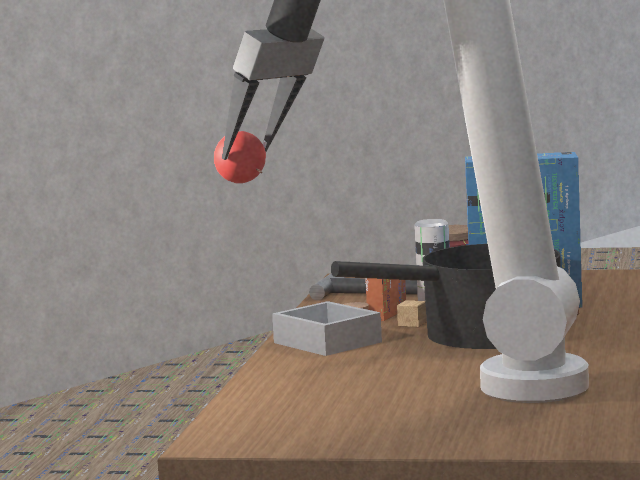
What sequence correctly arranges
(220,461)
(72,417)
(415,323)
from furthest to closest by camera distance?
(72,417)
(415,323)
(220,461)

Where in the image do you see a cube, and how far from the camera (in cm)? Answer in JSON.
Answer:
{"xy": [411, 313], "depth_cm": 280.2}

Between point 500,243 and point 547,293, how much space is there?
0.088m

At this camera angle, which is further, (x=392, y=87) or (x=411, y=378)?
(x=392, y=87)

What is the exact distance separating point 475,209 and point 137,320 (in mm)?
3080

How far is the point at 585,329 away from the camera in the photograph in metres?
2.733

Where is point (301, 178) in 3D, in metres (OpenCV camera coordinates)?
(-0.062, -0.207, 6.294)

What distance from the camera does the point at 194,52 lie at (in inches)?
231.93

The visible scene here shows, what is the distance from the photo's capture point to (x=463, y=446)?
2189 mm

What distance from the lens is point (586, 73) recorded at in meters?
7.432

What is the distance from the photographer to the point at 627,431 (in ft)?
7.265

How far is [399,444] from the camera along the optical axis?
2.211 meters

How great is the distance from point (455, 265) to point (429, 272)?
0.161 m

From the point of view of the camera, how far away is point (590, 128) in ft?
24.553

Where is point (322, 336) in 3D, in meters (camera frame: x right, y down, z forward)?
(0.004, 0.137, 2.657)

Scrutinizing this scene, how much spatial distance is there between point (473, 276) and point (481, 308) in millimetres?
47

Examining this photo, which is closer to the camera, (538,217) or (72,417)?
(538,217)

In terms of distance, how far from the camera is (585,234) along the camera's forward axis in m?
7.521
